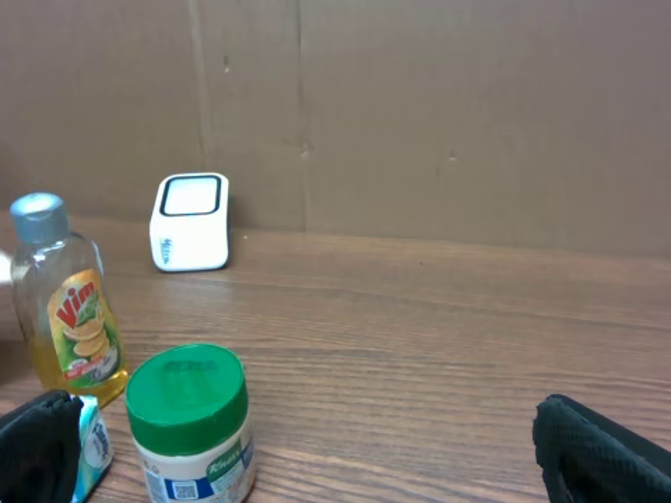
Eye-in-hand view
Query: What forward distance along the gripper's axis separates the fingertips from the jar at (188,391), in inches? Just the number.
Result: 4.7
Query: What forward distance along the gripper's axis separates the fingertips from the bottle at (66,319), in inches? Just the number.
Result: 7.4
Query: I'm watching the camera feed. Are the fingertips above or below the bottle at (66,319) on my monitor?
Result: below
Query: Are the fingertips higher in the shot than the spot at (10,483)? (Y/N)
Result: Y
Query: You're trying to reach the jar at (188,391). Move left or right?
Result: left
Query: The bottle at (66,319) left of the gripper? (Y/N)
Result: Y
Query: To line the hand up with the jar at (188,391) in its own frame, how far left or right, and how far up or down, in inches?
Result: left: 2.8, then down: 4.0
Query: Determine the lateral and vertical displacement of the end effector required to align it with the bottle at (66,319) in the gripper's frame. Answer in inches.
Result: left: 6.9, then down: 4.0
